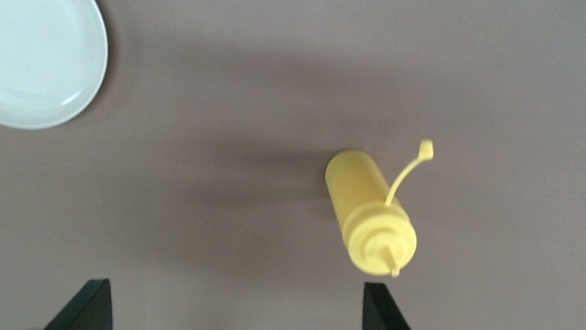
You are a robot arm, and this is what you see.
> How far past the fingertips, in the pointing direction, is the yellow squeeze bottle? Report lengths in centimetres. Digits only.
21.4
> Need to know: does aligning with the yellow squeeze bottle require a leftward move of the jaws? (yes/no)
no
